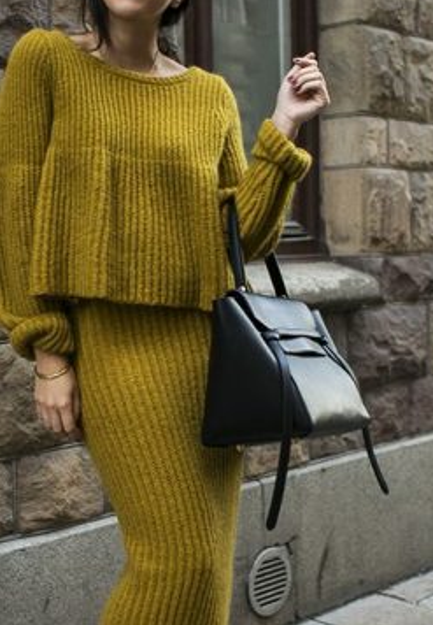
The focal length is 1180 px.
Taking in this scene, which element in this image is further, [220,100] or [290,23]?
[290,23]

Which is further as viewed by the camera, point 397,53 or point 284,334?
point 397,53

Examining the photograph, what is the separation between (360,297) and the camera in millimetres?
4834

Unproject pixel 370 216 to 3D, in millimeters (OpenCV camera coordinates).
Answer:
(646, -402, 5007)

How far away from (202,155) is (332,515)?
2466 millimetres

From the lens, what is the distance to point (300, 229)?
5.10 metres

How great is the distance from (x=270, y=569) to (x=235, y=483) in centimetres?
182

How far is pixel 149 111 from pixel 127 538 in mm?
925

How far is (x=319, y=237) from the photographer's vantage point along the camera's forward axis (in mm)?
5143

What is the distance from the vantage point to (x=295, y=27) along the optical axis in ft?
16.9

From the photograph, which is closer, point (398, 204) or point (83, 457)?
point (83, 457)

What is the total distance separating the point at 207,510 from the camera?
2.53 meters

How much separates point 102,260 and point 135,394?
290mm

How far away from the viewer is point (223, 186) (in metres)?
2.76

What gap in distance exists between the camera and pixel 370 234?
16.5 feet

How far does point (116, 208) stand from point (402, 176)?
2897 millimetres

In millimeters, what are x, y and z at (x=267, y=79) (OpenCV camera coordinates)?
(222, -1021, 5205)

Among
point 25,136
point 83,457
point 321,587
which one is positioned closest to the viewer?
point 25,136

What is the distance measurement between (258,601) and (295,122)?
2.28 meters

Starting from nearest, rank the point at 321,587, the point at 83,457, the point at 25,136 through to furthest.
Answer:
the point at 25,136 → the point at 83,457 → the point at 321,587

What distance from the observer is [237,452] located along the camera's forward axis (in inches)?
105

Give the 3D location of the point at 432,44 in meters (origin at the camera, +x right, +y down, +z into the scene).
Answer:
(0.97, -1.20, 5.37)

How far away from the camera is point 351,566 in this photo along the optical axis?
482 cm
